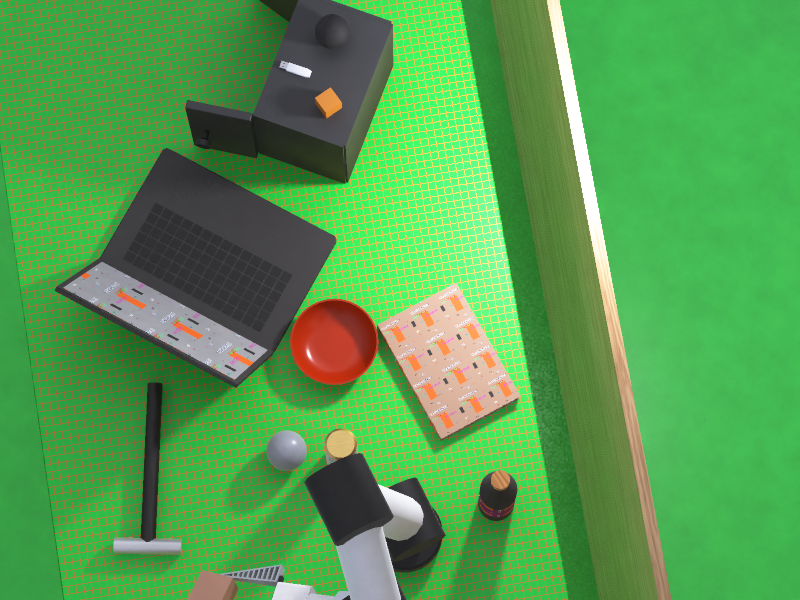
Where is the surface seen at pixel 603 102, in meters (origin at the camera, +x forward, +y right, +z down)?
(5.898, 0.404, -0.392)

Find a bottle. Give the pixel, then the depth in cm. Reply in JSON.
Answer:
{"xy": [497, 495], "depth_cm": 472.8}

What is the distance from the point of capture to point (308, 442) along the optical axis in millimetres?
4926

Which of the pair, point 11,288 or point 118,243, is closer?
point 118,243

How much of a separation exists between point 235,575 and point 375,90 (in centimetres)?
88.8

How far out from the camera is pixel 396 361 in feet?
16.24

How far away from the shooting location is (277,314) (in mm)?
4963

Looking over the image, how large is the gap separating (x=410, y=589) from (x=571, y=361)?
741mm

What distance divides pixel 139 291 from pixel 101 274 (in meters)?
0.07

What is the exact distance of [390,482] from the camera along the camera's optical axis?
16.109 feet

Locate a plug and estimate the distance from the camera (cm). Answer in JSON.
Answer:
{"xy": [295, 69], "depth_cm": 483.2}

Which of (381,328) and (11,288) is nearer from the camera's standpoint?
(381,328)

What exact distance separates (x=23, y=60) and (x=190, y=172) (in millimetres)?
353

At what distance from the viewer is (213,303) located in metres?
4.97

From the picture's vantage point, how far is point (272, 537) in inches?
192.49

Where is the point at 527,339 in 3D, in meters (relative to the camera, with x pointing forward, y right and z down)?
(5.788, 0.249, 0.077)

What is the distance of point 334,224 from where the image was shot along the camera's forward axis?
501.1 cm

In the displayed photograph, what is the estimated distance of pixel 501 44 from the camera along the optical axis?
230.18 inches

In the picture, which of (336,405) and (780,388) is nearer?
(336,405)
